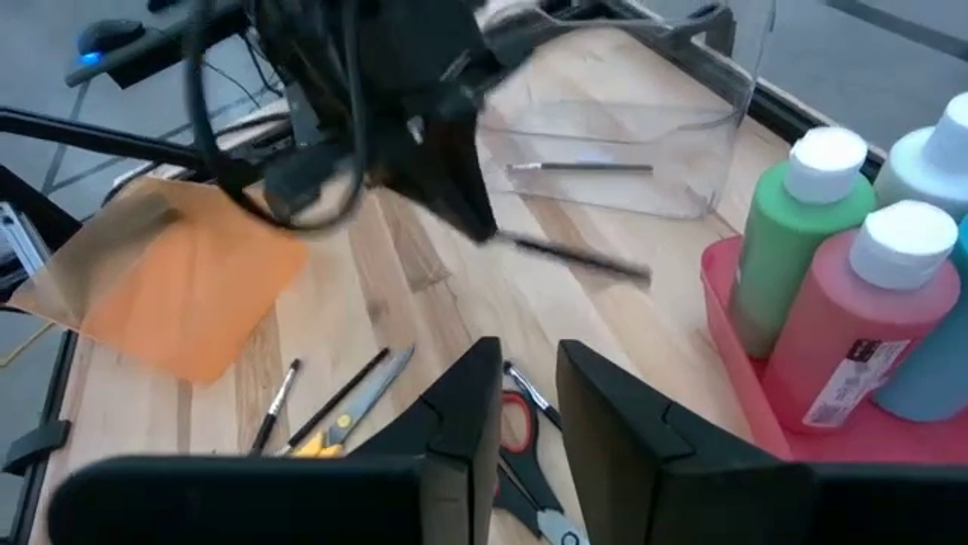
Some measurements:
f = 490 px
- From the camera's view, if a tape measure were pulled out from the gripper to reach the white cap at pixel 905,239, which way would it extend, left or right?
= right
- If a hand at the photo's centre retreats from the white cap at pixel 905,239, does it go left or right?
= left
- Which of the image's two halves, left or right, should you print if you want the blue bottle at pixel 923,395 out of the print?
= left
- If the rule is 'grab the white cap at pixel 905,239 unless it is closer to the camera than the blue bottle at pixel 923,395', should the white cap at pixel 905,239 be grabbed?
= no
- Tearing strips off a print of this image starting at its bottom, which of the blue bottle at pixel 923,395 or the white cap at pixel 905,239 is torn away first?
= the blue bottle
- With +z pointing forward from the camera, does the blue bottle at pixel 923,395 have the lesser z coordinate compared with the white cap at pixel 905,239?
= no
